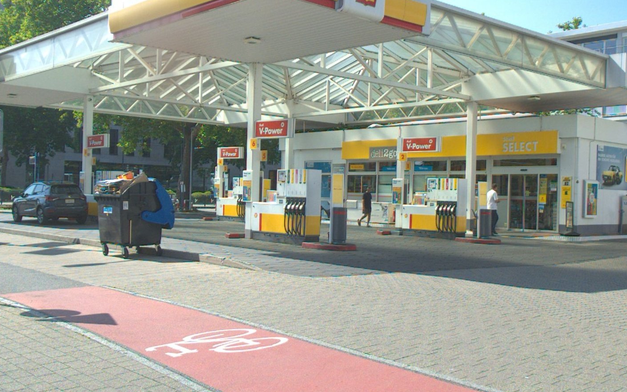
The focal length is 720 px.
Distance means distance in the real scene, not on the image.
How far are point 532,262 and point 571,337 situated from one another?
34.3ft

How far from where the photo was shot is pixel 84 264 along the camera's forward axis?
12.9 m

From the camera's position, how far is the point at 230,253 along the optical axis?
15676 millimetres

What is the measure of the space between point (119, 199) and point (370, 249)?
23.5ft

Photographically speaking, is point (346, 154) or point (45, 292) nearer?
point (45, 292)

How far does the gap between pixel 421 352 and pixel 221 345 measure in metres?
1.87

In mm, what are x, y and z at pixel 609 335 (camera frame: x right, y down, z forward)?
(2919, 1316, 7151)

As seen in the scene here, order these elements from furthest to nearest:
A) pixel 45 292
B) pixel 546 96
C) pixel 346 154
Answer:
1. pixel 346 154
2. pixel 546 96
3. pixel 45 292

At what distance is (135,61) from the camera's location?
29.1 m

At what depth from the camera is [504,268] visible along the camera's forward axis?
14.3 meters

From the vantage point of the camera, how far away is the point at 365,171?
33.9 m

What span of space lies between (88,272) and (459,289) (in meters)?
6.06

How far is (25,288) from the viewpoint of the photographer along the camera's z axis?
10.1 metres

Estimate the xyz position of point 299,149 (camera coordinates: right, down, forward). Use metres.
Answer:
(-0.73, -2.29, 37.30)

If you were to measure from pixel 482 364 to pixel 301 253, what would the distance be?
1046cm

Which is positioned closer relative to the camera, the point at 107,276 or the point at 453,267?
the point at 107,276

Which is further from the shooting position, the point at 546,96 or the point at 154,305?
the point at 546,96

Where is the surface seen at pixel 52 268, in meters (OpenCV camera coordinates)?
(-4.56, 1.20, 12.38)

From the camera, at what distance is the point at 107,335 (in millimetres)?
7185

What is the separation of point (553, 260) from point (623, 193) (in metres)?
13.2

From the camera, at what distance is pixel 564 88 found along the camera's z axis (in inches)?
1006

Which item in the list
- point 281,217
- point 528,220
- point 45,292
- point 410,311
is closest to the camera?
point 410,311

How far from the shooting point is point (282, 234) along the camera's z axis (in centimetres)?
1982
